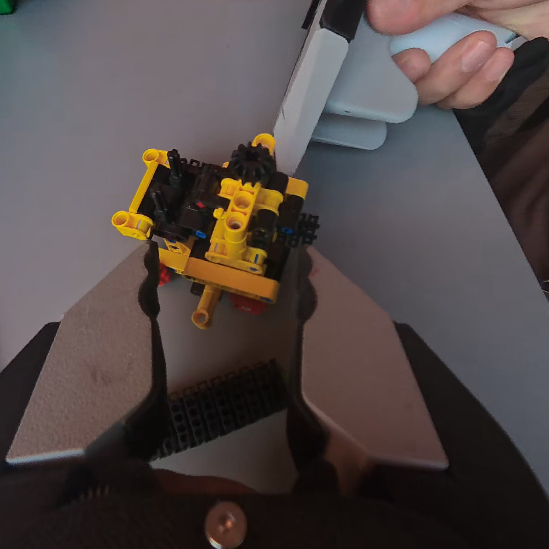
**Question:** How far back from the lens is pixel (396, 126)? In inches, please. Roughly is fine. Say it as you would aloud.
**Answer:** nine inches

**Question:** From this vantage point, how far off is pixel (527, 66)? In inches, please. Roughly is fine. Say it as you would aloud.
**Answer:** eight inches

**Question:** Which is more close to camera, pixel (122, 457) or pixel (529, 158)?
**Answer:** pixel (122, 457)

**Question:** Please report the distance between the lens and pixel (313, 206). In inches, please. Roughly is fine. Say it as you would aloud.
**Answer:** eight inches

**Question:** Who's closer to the camera, pixel (98, 407) or pixel (447, 109)?
**Answer:** pixel (98, 407)

**Question:** Pixel (122, 457) from pixel (313, 206), distance? In inches, please. Roughly is fine. Say it as you would aloud.
**Answer:** six inches

